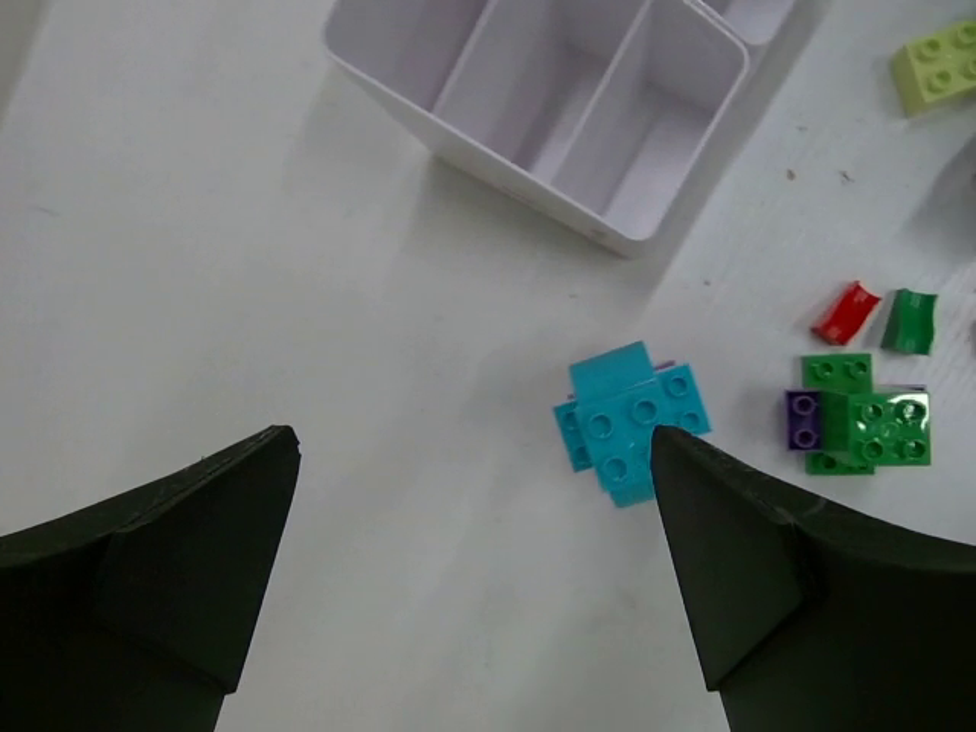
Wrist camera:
Query: On a round trip from its current spot to the green lego seen at x=909, y=334 and back, does the gripper's return leg head left in the camera view?
Result: yes
Query: If the gripper was sweeping leftward in the camera view to line up with the green lego seen at x=909, y=334 and stopped now, which describes its error, overshot or stopped short?
Result: overshot
